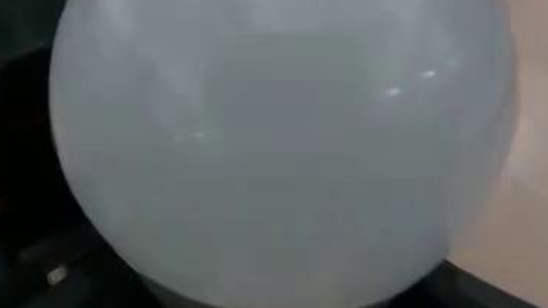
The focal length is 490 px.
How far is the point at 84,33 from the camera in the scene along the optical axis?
0.06 meters

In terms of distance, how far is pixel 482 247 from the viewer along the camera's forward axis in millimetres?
215

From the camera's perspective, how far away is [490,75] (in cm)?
6.2

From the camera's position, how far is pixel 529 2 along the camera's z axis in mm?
386

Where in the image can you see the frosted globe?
(283, 90)

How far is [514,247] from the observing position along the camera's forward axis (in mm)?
215

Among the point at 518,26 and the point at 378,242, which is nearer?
the point at 378,242

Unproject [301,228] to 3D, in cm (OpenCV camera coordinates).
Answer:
(0.3, 0.8, 5.7)

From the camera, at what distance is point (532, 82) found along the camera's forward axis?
305 millimetres

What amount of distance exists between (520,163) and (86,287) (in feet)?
0.77

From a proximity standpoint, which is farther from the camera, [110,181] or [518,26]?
[518,26]

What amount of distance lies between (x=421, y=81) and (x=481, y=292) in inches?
1.47

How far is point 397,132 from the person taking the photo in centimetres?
5.6

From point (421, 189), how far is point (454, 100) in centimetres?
1.1

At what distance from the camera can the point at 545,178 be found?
245 mm

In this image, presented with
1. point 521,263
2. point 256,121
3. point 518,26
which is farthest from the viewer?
point 518,26

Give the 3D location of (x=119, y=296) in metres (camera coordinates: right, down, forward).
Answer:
(-0.022, 0.020, 0.067)
